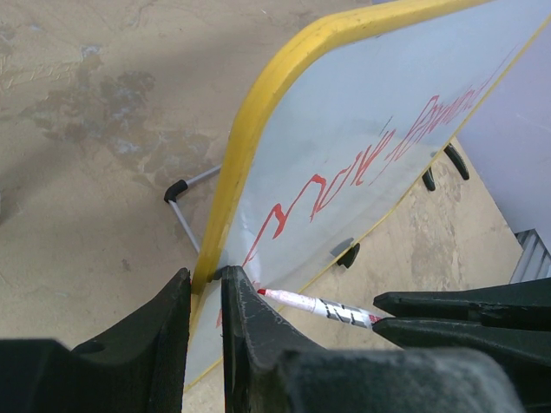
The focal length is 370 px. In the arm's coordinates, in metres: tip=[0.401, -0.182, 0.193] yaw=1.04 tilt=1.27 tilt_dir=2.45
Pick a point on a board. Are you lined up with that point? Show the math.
Board: pixel (365, 95)
Spot straight below the gripper: (212, 272)
Offset right in the picture ≈ 0.027 m
Offset up in the picture ≈ 0.052 m
Picture right, in the arm's axes = (cos(yaw), sin(yaw)) = (cos(1.04), sin(1.04)) = (0.506, 0.862)
Picture up, in the arm's axes = (-sin(yaw), cos(yaw)) = (-0.862, 0.506)
Move = offset right × picture right + offset up × picture up = 0.027 × (0.506, 0.862) + 0.052 × (-0.862, 0.506) = (-0.031, 0.050) m
Goal = tip + move = (0.401, -0.182) + (-0.031, 0.050) = (0.370, -0.132) m
Distance to move = √((-0.031)² + 0.050²) = 0.059 m
Lined up (within 0.02 m)? 0.059 ≥ 0.02, so no
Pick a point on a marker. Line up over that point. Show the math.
Marker: pixel (352, 316)
Spot straight below the gripper: (212, 272)
Offset right in the picture ≈ 0.099 m
Offset up in the picture ≈ -0.009 m
Picture right, in the arm's axes = (cos(yaw), sin(yaw)) = (cos(1.04), sin(1.04)) = (0.506, 0.862)
Picture up, in the arm's axes = (-sin(yaw), cos(yaw)) = (-0.862, 0.506)
Move = offset right × picture right + offset up × picture up = 0.099 × (0.506, 0.862) + (-0.009) × (-0.862, 0.506) = (0.058, 0.081) m
Goal = tip + move = (0.401, -0.182) + (0.058, 0.081) = (0.459, -0.101) m
Distance to move = √(0.058² + 0.081²) = 0.100 m
Lined up before the move (within 0.02 m)? 0.100 ≥ 0.02, so no
